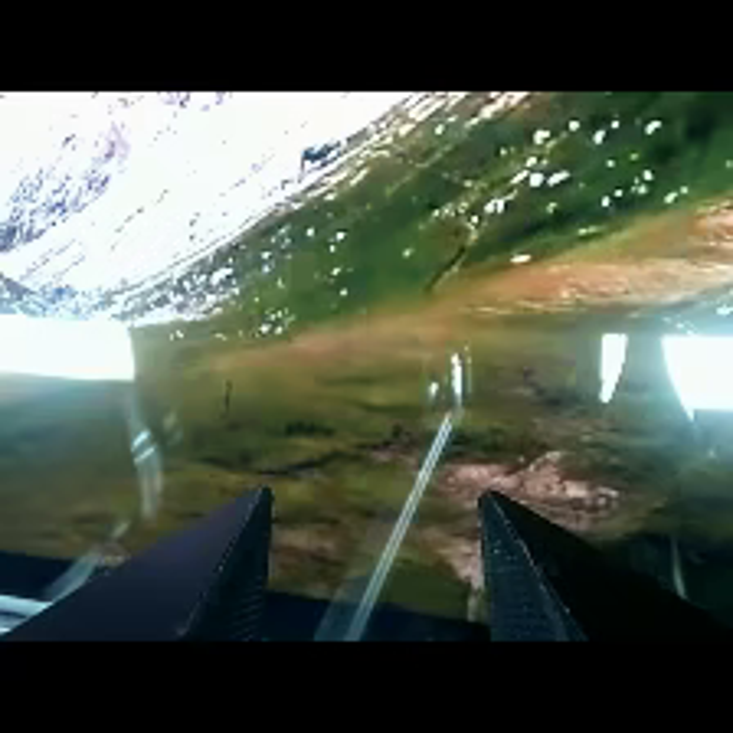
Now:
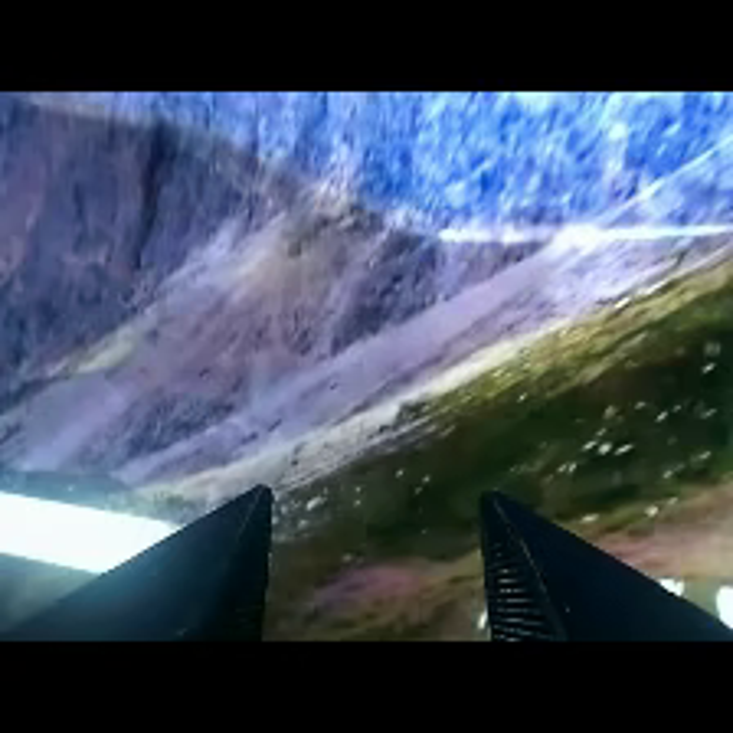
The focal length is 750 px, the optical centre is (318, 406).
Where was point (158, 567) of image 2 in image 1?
on the gripper
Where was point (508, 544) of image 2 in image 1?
on the gripper
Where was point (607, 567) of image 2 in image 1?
on the gripper
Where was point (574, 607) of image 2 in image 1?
on the gripper
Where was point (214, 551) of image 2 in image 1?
on the gripper
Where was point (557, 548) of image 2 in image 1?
on the gripper
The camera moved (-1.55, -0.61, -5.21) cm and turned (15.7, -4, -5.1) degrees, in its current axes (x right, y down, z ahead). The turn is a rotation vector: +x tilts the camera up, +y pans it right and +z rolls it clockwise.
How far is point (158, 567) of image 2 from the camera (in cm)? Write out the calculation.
Same point in image 1: it moves with the camera, so can't triangulate
Depth ≈ 12.6 cm
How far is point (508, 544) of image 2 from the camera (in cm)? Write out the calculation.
Same point in image 1: it moves with the camera, so can't triangulate
Depth ≈ 15.4 cm
